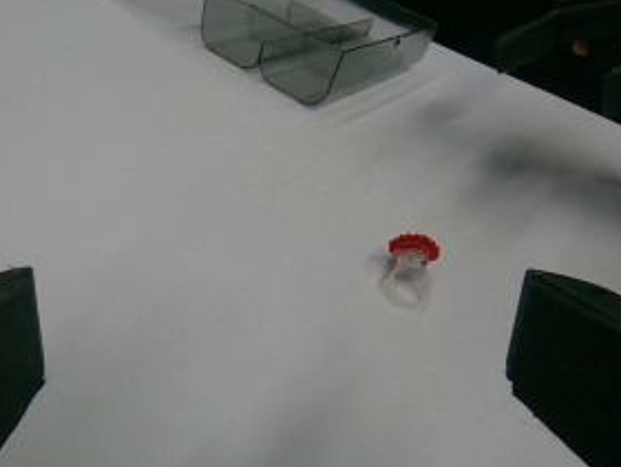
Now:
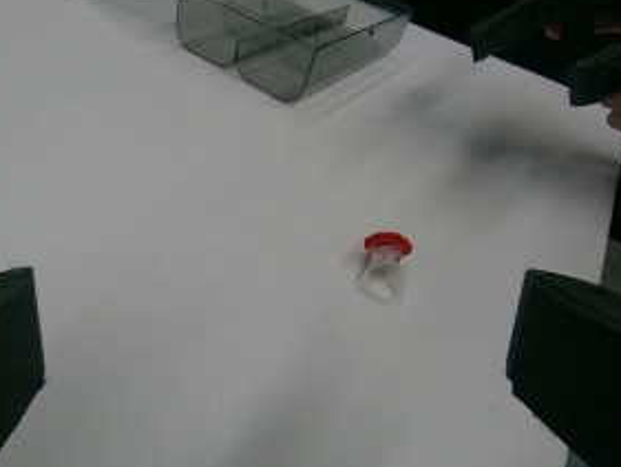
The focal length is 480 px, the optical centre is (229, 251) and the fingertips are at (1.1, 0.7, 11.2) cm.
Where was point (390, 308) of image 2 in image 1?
[415, 313]
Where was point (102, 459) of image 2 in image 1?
[106, 455]
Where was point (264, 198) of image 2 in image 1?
[284, 197]
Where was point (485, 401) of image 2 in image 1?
[515, 414]
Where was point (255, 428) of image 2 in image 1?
[271, 428]
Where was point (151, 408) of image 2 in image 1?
[160, 404]
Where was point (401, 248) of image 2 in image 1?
[428, 252]
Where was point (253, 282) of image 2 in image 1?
[272, 280]
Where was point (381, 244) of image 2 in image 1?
[407, 246]
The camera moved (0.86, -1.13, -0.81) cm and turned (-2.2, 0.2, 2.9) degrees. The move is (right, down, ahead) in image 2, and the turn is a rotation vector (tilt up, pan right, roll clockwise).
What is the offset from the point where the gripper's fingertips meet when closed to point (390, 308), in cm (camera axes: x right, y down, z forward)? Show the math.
Same point in image 1: (415, 313)
Lens distortion: small
Corrected for the turn = (415, 313) rotated by (2.2, -0.2, -2.9) degrees = (415, 285)
Disparity in x = 415 − 390 = 25 px
Pixels from centre = 415 − 229 = 186 px
Depth = (focal length × move right − pixels from centre × move ahead) ÷ disparity = (480 × 0.86 − 186 × (-0.81)) ÷ 25 = (412.8 − (-150.66)) ÷ 25 = 563.46 ÷ 25 = 22.5 cm
Right of the camera = (x − centre x) × depth ÷ focal length = (390 − 229) × 22.5 ÷ 480 = 7.5 cm
Down from the camera = (y − centre y) × depth ÷ focal length = (308 − 251) × 22.5 ÷ 480 = 2.7 cm
From the fingertips = (right, down, depth) − fingertips = (7.5, 2.7, 22.5) − (1.1, 0.7, 11.2) = (6.4, 2.0, 11.3) cm
Between the fingers? no
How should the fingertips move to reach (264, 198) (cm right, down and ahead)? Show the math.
Same point in image 1: (284, 197)
Lens distortion: small
Corrected for the turn = (284, 197) rotated by (2.2, -0.2, -2.9) degrees = (279, 176)
Disparity in y = 176 − 198 = -22 px
Pixels from centre = 176 − 251 = -75 px
Depth = (focal length × move down − pixels from centre × move ahead) ÷ disparity = (480 × (-1.13) − (-75) × (-0.81)) ÷ (-22) = (-542.4 − 60.75) ÷ (-22) = -603.15 ÷ (-22) = 27.4 cm
Right of the camera = (x − centre x) × depth ÷ focal length = (264 − 229) × 27.4 ÷ 480 = 2.0 cm
Down from the camera = (y − centre y) × depth ÷ focal length = (198 − 251) × 27.4 ÷ 480 = -3.0 cm
From the fingertips = (right, down, depth) − fingertips = (2.0, -3.0, 27.4) − (1.1, 0.7, 11.2) = (0.9, -3.7, 16.2) cm
Between the fingers? no
